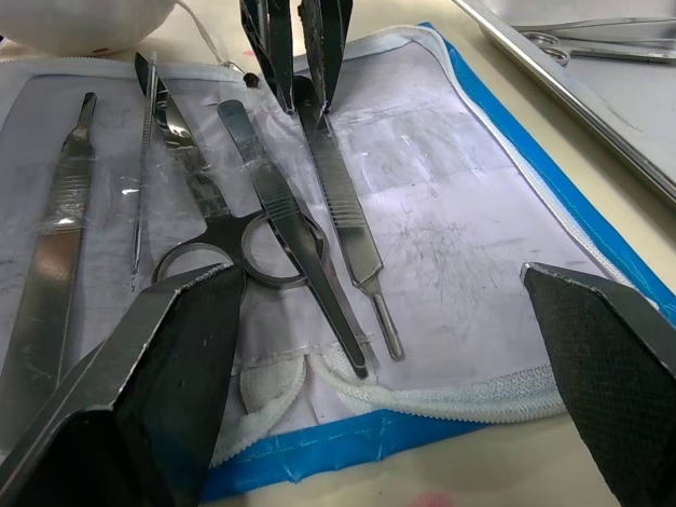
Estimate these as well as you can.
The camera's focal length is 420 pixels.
1. how far away is point (x=222, y=185) from the camera in this shot
(in metres) Number only.
0.128
2. how far away is point (x=257, y=301) from the camera in this shot
(in metres) Number only.
0.102
3. how far away is point (x=294, y=315) from the camera in this shot
(in metres) Number only.
0.100
4. how far away is point (x=99, y=40) from the camera in this shot
(in metres) Number only.
0.184
5. how far away is point (x=74, y=81) from the camera in this shot
(in metres) Number only.
0.158
6. how far away is point (x=327, y=165) from the camera in this shot
(in metres) Number only.
0.129
7. I'd like to know the distance between point (x=257, y=301) and point (x=294, y=315). (in metres) Number only.
0.010
8. Looking at this photo, what's the depth of point (x=68, y=138) in metres? Number only.
0.133
